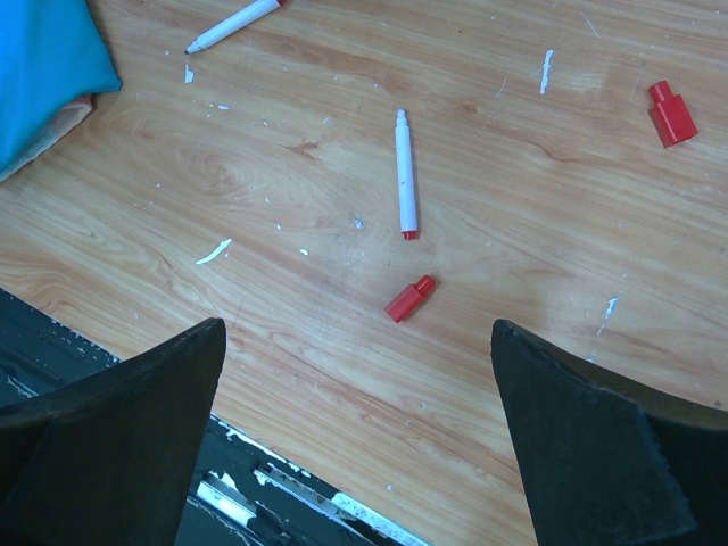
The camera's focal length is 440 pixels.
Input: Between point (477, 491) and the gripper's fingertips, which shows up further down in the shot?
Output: point (477, 491)
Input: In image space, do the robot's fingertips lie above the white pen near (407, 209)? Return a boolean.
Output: false
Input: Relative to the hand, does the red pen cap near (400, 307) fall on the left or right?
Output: right
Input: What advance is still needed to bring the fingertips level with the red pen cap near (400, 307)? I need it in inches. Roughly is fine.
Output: 3 in
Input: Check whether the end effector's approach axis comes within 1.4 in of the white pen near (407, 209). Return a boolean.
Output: false
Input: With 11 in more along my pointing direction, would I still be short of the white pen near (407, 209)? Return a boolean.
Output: false
